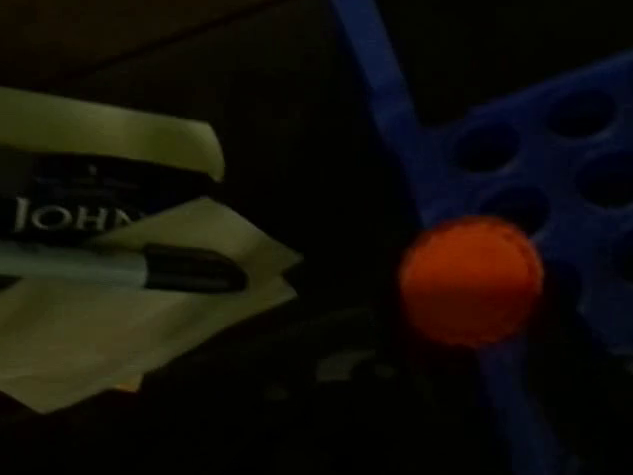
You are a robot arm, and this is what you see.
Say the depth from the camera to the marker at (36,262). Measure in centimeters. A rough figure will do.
It's about 31 cm away.
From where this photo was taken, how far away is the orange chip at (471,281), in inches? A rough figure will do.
It's about 6 in away.
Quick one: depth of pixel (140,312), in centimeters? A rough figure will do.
Estimated at 37 cm.
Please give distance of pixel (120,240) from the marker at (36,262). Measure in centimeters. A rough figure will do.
Close to 4 cm.
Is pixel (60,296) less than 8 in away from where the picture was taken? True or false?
False
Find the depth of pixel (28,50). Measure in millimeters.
About 283 mm from the camera.
